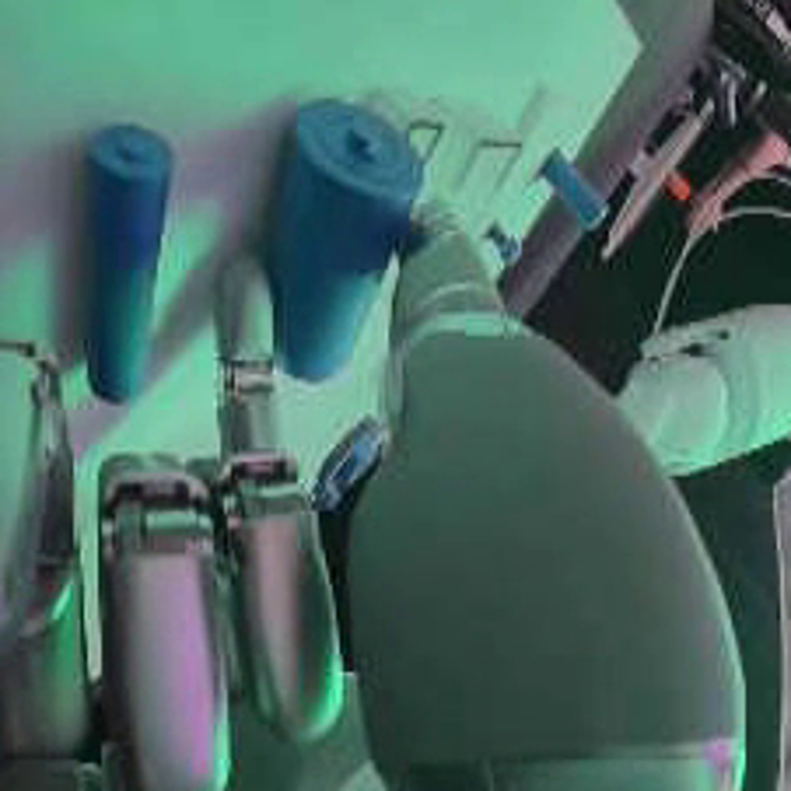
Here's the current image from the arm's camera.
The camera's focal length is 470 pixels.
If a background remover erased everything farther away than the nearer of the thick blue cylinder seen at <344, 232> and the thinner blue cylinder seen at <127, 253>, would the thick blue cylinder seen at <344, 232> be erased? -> yes
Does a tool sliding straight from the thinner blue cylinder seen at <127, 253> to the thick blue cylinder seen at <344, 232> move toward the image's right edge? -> yes
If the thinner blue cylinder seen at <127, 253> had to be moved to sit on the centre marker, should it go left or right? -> right
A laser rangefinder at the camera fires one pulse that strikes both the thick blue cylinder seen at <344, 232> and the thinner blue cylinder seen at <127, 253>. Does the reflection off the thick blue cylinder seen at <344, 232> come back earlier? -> no
